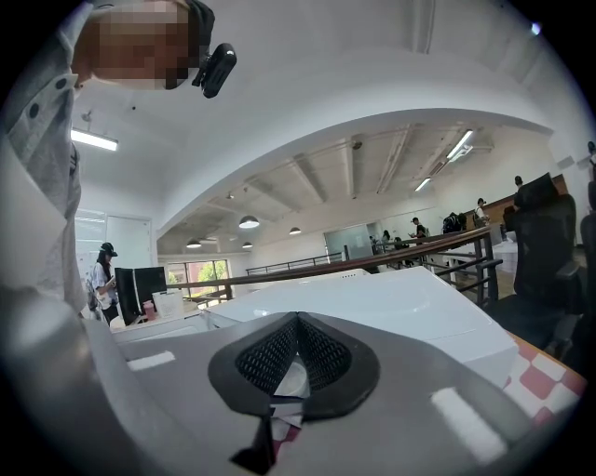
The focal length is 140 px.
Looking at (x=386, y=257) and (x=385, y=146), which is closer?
(x=386, y=257)

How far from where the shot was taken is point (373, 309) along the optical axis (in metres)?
0.159

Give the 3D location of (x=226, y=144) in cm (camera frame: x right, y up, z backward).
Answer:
(-93.8, 127.4, -150.5)

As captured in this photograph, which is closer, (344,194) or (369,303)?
(369,303)

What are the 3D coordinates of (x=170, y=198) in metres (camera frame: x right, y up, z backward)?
(-2.446, 0.838, -2.089)

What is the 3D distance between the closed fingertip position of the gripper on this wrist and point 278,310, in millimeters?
143

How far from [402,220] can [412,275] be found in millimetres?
5899

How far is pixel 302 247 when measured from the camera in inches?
218.14

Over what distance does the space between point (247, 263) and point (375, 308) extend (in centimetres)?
638.8

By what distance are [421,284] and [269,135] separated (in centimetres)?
167.8

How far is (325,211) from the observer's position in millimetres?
5637

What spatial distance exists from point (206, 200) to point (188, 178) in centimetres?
59.4

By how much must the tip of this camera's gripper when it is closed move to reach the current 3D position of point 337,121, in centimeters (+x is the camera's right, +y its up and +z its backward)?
(34.9, 112.7, -89.6)

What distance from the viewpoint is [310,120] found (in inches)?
43.14

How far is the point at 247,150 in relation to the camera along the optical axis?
53.32 inches

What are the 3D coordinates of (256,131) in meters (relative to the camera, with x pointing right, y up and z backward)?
(-0.480, 1.259, -1.327)

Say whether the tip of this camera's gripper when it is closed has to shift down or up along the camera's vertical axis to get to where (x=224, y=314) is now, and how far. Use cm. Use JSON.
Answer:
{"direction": "down", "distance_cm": 8.8}

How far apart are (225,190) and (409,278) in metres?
2.036

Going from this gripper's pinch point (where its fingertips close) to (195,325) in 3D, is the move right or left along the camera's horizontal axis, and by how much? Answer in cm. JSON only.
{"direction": "left", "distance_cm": 21.3}

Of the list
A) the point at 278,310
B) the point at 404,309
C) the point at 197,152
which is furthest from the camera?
the point at 197,152

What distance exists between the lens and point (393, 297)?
0.175m

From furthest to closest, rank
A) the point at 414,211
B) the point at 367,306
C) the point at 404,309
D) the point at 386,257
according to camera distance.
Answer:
the point at 414,211
the point at 386,257
the point at 367,306
the point at 404,309

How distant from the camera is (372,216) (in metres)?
5.092

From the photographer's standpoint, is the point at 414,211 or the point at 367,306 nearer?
the point at 367,306

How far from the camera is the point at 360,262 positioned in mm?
988

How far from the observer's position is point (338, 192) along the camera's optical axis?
17.936ft

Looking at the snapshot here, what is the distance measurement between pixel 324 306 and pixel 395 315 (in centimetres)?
10.6
